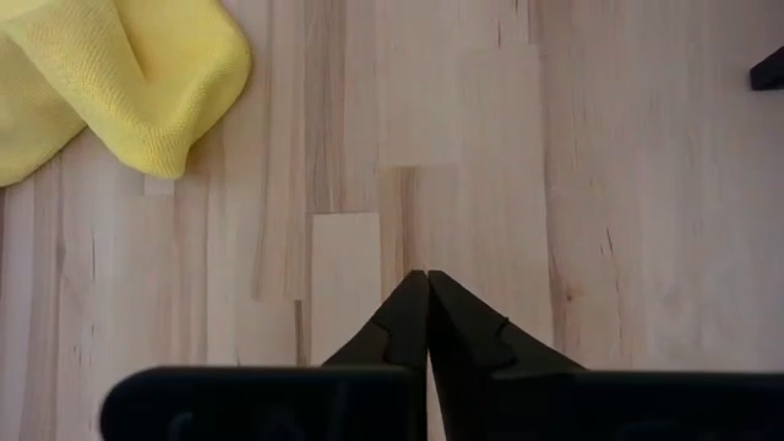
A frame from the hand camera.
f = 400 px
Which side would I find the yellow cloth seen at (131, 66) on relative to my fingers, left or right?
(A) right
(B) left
B

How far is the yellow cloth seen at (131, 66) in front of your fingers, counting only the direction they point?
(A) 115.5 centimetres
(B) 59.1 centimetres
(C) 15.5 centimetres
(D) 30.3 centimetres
C

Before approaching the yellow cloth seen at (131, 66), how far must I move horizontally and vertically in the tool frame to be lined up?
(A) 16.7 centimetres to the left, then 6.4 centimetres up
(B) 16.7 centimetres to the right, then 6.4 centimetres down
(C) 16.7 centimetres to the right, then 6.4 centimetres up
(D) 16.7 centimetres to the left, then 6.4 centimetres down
A

